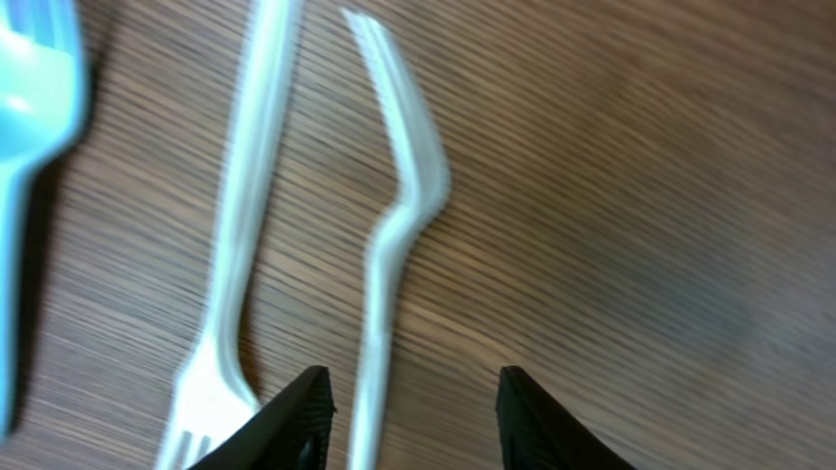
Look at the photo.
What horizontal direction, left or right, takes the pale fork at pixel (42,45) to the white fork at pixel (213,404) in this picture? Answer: right
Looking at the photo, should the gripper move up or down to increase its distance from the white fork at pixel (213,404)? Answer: up
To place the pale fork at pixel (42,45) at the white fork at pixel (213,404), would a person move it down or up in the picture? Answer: down
